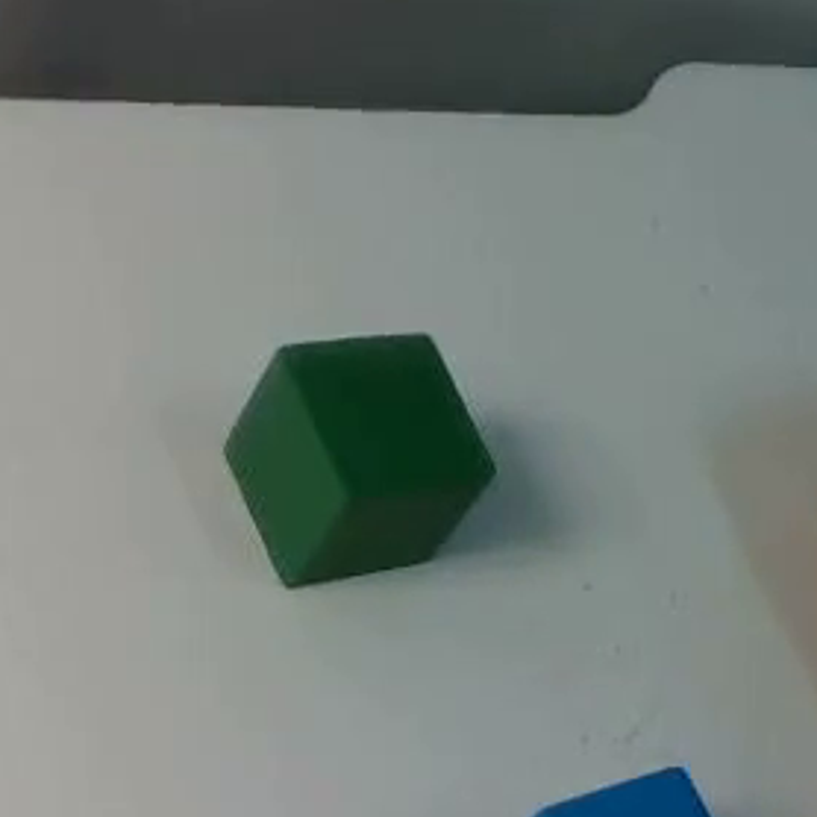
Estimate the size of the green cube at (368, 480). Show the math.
Physical size ≈ 6.9 cm
Edge pixels: (308, 345), (405, 562)
Size in the image = √((405 − 308)² + (562 − 345)²) = 238 px
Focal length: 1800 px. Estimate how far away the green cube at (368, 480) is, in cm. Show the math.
Depth = focal length × physical size ÷ size in the image = 1800 × 6.9 ÷ 238 = 52.2 cm
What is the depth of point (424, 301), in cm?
60.7
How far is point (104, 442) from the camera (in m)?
0.51
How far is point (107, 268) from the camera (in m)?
0.55
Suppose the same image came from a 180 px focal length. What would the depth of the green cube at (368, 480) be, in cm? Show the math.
Depth = focal length × physical size ÷ size in the image = 180 × 6.9 ÷ 238 = 5.2 cm
